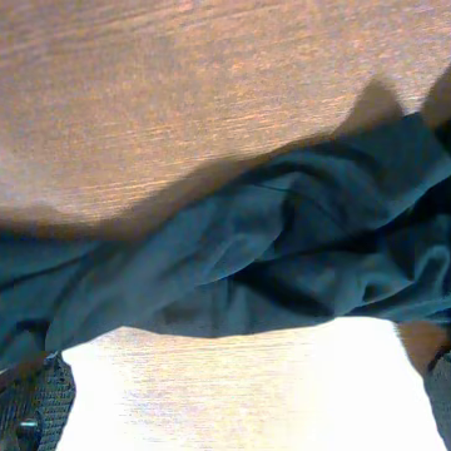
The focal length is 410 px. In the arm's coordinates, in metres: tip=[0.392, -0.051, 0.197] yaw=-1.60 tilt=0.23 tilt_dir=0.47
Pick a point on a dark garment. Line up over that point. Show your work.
Dark garment: at (331, 238)
Spot straight below the gripper: (281, 215)
Offset right in the image ≈ 0.032 m
Offset up in the image ≈ -0.012 m
Image right, in the arm's axes = (cos(yaw), sin(yaw)) = (cos(-1.60), sin(-1.60)) = (-0.029, -1.000)
Image up, in the arm's axes = (-sin(yaw), cos(yaw)) = (1.000, -0.029)
Move = offset right × image right + offset up × image up = 0.032 × (-0.029, -1.000) + (-0.012) × (1.000, -0.029) = (-0.013, -0.032) m
Goal = tip + move = (0.392, -0.051) + (-0.013, -0.032) = (0.379, -0.083) m
Length of the move = √((-0.013)² + (-0.032)²) = 0.035 m
Lined up before moving (within 0.02 m)? 0.035 ≥ 0.02, so no
